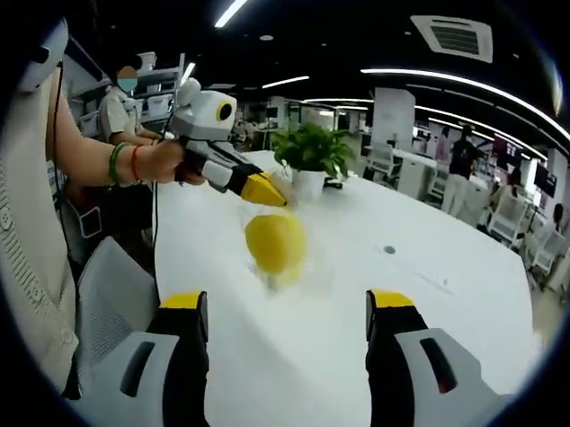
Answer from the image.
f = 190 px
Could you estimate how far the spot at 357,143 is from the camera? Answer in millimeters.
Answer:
Looks like 4621 mm.
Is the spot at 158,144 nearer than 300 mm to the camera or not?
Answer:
yes
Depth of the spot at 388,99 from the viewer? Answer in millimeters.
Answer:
Approximately 4187 mm.
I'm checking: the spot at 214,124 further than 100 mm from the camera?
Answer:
yes
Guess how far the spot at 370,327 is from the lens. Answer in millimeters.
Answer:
I'd say 74 mm.
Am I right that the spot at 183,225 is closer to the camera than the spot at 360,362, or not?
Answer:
no
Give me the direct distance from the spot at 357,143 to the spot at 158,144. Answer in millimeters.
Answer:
Straight line: 5222 mm.
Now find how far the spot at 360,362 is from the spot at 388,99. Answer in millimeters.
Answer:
Around 6067 mm, point to point.
